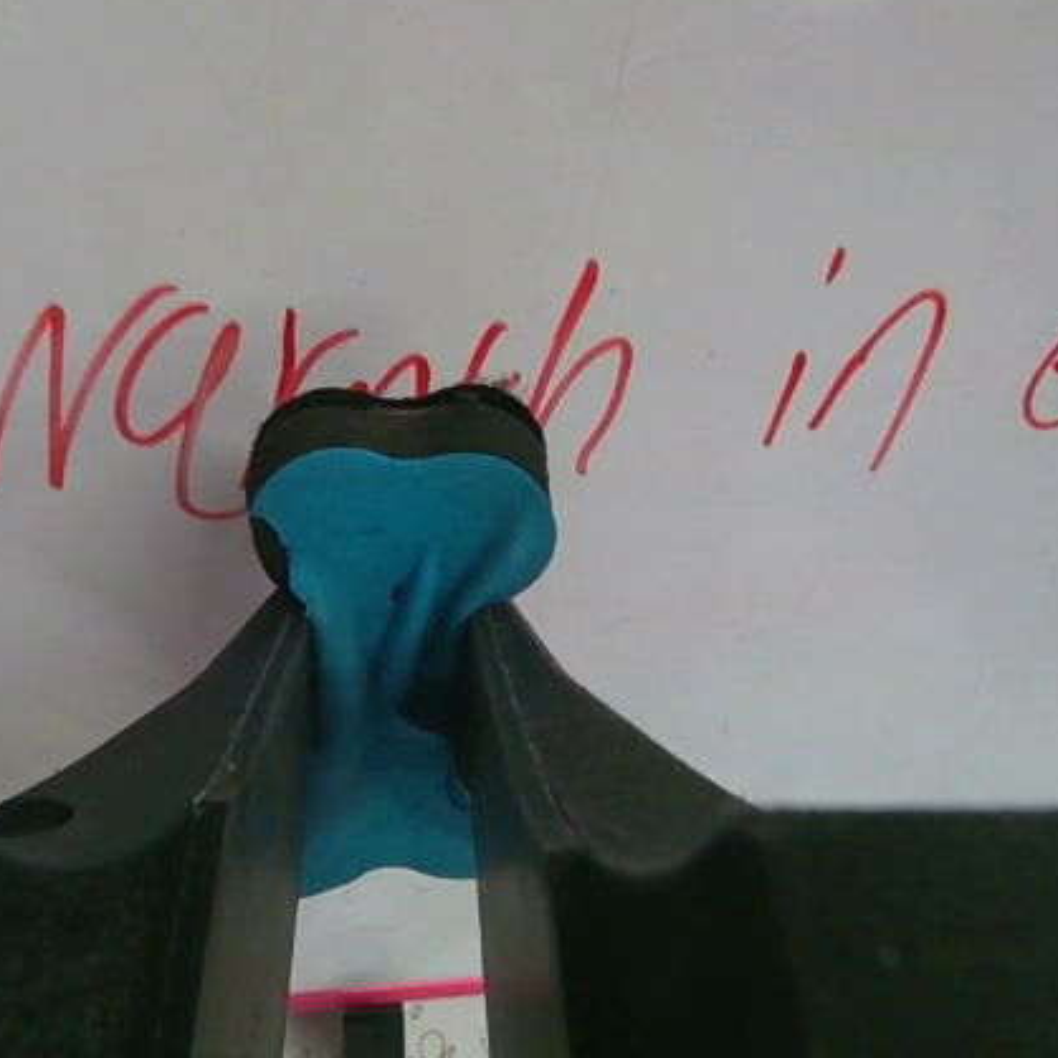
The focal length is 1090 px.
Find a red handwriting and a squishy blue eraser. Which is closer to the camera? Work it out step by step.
Red handwriting: at (854, 365), depth ≈ 21.3 cm
Squishy blue eraser: at (401, 532), depth ≈ 12.7 cm
Depths: 12.7 < 21.3
Closer: squishy blue eraser
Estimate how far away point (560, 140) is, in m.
0.180
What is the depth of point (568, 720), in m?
0.095
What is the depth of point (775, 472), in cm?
22.1
